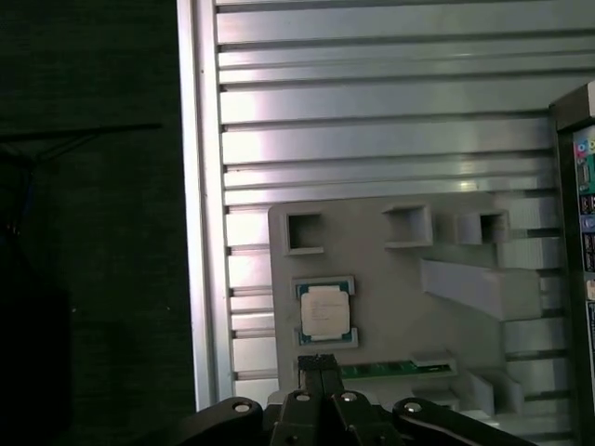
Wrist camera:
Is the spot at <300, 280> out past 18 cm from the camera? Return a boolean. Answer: True
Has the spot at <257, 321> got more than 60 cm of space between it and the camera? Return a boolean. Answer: False
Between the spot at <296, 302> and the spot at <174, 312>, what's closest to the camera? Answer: It's the spot at <296, 302>.
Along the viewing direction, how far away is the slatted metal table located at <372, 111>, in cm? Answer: It's 36.2 cm away.
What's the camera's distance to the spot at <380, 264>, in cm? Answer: About 35.1 cm.
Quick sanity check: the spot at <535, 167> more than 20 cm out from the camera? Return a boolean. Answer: True
